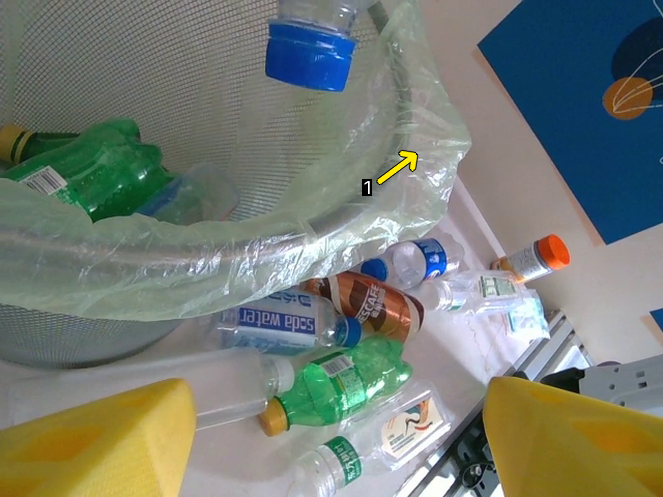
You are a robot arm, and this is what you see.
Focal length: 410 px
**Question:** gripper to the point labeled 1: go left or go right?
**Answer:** right

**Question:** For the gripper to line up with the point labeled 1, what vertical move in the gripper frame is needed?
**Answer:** up: 3.1cm

